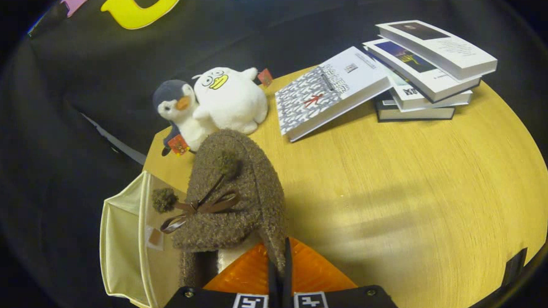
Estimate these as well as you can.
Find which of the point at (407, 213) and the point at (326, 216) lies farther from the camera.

The point at (326, 216)

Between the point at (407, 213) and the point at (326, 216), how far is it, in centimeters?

13.5 centimetres

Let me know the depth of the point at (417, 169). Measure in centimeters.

27.8 centimetres

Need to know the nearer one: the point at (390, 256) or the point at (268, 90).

The point at (390, 256)

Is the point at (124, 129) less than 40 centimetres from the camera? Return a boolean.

False

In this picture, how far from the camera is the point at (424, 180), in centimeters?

26.2 centimetres

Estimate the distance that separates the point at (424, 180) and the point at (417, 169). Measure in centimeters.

2.5 centimetres

